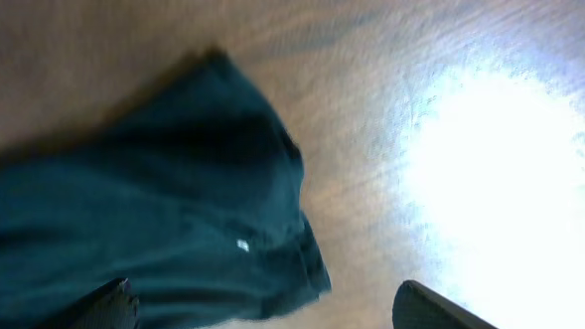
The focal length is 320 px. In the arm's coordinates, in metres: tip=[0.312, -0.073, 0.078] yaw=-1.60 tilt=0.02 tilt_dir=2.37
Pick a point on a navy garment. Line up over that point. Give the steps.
Navy garment: at (162, 207)
Spot straight below the gripper: (267, 180)
Offset right in the image ≈ -0.057 m
Offset up in the image ≈ -0.020 m
Image right, in the arm's axes = (cos(yaw), sin(yaw)) = (cos(-1.60), sin(-1.60)) = (-0.029, -1.000)
Image up, in the arm's axes = (-sin(yaw), cos(yaw)) = (1.000, -0.029)
Move = offset right * image right + offset up * image up = -0.057 * (-0.029, -1.000) + (-0.020) * (1.000, -0.029) = (-0.018, 0.058) m
Goal = tip + move = (0.312, -0.073) + (-0.018, 0.058) = (0.294, -0.015) m
Length of the move = sqrt((-0.018)^2 + 0.058^2) = 0.061 m
Lined up before moving (within 0.02 m)? 0.061 >= 0.02, so no
